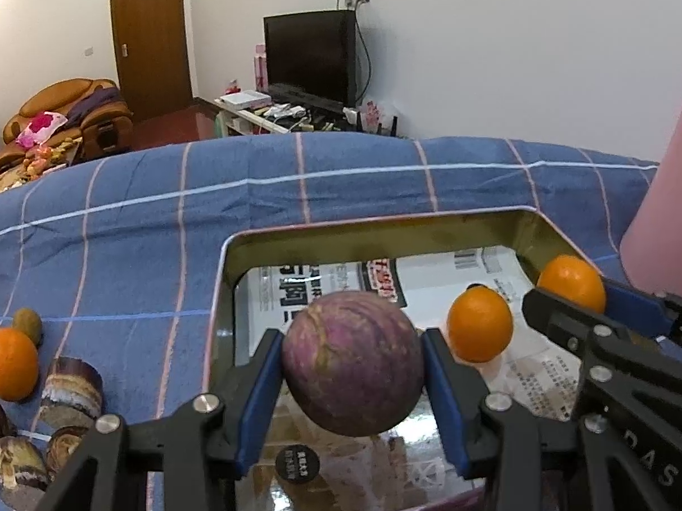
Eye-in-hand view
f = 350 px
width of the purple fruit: 43 mm
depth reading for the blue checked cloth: 216 mm
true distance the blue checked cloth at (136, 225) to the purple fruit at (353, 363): 208 mm
